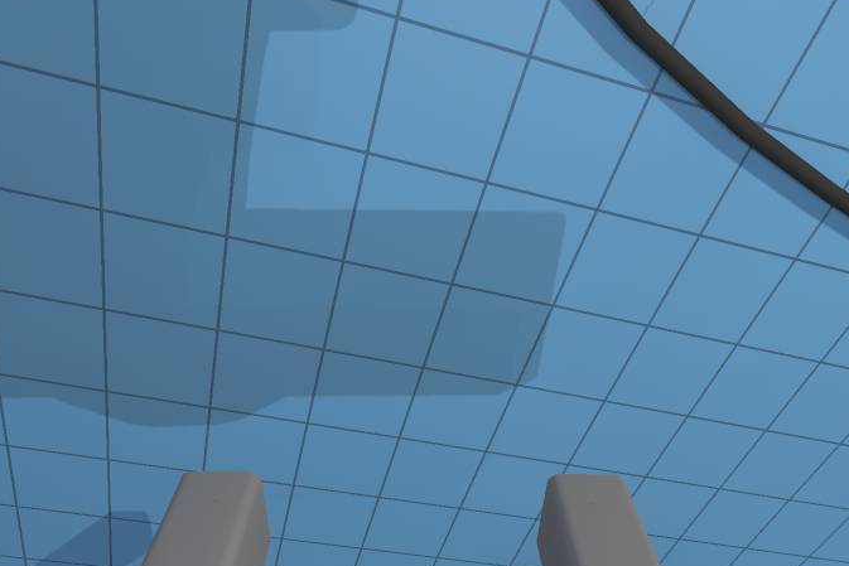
### Which direction, up or down in its own view, must the hand go to point right at the spot at (792,138)?
up

### Which direction, up or down in its own view, must the hand go to point right at the spot at (825,102)?
up

### Robot self-check: advance 150 mm in gripper direction; still short of the spot at (762,396)?
no

